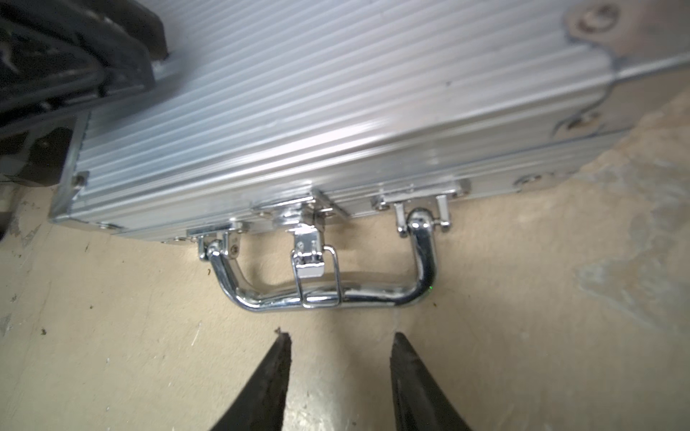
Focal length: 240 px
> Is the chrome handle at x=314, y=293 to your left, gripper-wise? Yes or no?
Yes
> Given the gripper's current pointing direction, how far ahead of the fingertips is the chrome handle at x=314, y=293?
Roughly 29 millimetres ahead of the tips.
